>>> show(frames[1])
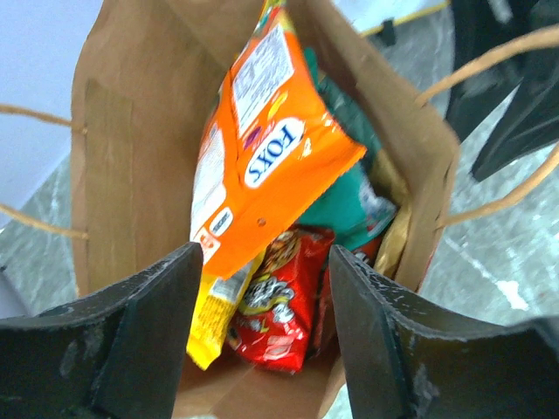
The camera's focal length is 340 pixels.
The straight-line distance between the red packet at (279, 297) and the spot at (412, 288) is one hundred millimetres.
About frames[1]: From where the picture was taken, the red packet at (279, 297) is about two hundred sixty-nine millimetres away.
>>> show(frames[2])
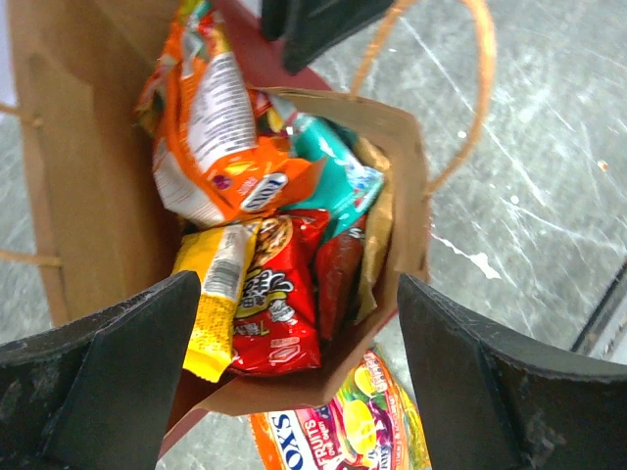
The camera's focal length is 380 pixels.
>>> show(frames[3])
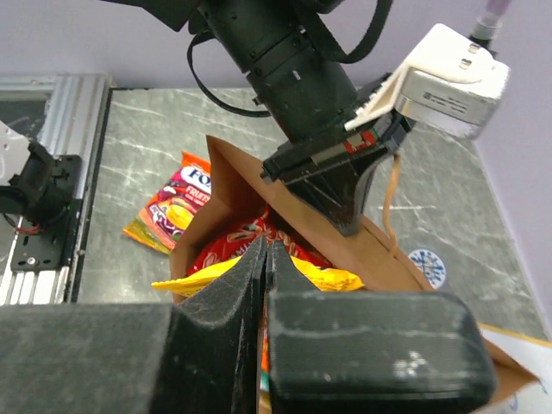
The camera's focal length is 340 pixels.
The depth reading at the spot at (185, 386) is thirty-six millimetres.
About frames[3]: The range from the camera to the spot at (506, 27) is five hundred eighty-six millimetres.
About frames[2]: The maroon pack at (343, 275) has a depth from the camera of two hundred forty-three millimetres.
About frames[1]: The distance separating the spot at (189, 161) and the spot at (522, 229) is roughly three hundred seventy-six millimetres.
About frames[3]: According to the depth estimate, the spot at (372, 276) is two hundred ninety-five millimetres from the camera.
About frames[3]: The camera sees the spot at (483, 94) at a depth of one hundred forty-five millimetres.
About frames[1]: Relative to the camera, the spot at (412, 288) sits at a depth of two hundred nineteen millimetres.
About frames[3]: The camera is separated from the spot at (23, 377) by thirty millimetres.
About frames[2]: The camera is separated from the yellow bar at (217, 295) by two hundred fifteen millimetres.
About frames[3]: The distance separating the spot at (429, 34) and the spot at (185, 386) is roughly one hundred eighty-five millimetres.
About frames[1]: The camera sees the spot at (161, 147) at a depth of three hundred thirteen millimetres.
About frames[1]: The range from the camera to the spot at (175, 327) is one hundred sixteen millimetres.
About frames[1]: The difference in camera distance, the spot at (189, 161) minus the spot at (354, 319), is two hundred forty-two millimetres.
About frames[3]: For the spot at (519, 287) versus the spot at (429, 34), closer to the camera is the spot at (429, 34).
